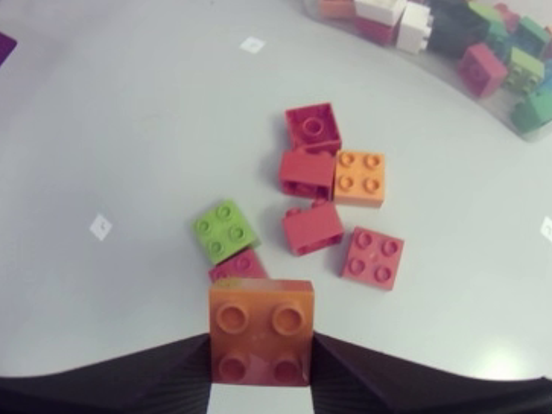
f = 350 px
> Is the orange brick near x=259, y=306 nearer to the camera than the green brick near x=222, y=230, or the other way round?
Pretty sure it's the orange brick.
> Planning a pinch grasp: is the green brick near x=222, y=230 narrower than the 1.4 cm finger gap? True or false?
False
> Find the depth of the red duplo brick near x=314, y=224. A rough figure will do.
19 cm or so.
